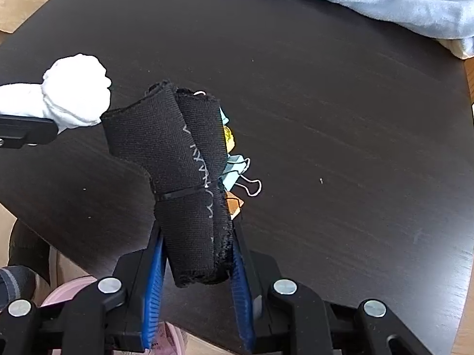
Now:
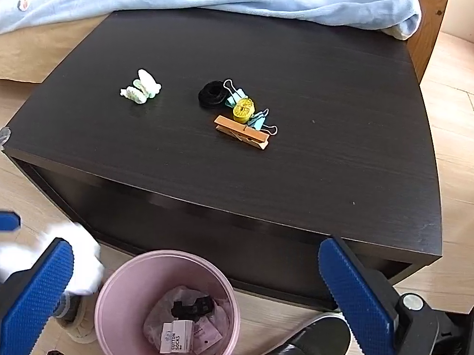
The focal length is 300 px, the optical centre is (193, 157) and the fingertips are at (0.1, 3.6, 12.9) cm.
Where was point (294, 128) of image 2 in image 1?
[287, 187]
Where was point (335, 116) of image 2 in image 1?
[356, 173]
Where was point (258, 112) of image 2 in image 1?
[236, 154]
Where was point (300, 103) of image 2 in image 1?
[305, 141]
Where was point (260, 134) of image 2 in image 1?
[230, 197]
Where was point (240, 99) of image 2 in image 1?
[218, 124]
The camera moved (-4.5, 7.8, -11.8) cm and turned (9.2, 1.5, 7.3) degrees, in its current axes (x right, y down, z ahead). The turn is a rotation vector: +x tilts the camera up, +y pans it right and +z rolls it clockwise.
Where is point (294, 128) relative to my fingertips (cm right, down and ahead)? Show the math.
Match in image 1: (287, 187)
Lens distortion: small
Corrected for the turn = (287, 187) rotated by (-9.2, -1.5, -7.3) degrees = (287, 224)
Parallax in y = 224 - 128 = 96 px
Pixels from centre = 224 - 157 = 67 px
Depth = (focal length * move down - pixels from centre * move ahead) / parallax = (300 * 7.8 - 67 * (-11.8)) / 96 = (2340 - (-790.6)) / 96 = 3130.6 / 96 = 32.6 cm
Right of the camera: about 11.4 cm
Down from the camera: about -3.3 cm
From the fingertips = (right, down, depth) - fingertips = (11.4, -3.3, 32.6) - (0.1, 3.6, 12.9) = (11.3, -6.9, 19.7) cm
Between the fingers? no
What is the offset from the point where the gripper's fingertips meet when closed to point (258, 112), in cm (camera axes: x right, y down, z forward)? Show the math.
Match in image 1: (236, 154)
Lens distortion: small
Corrected for the turn = (236, 154) rotated by (-9.2, -1.5, -7.3) degrees = (231, 197)
Parallax in y = 197 - 112 = 85 px
Pixels from centre = 197 - 157 = 40 px
Depth = (focal length * move down - pixels from centre * move ahead) / parallax = (300 * 7.8 - 40 * (-11.8)) / 85 = (2340 - (-472)) / 85 = 2812 / 85 = 33.1 cm
Right of the camera = (x - centre x) * depth / focal length = (258 - 193) * 33.1 / 300 = 7.2 cm
Down from the camera = (y - centre y) * depth / focal length = (112 - 157) * 33.1 / 300 = -5.0 cm
From the fingertips = (right, down, depth) - fingertips = (7.2, -5.0, 33.1) - (0.1, 3.6, 12.9) = (7.1, -8.6, 20.2) cm
Between the fingers? no
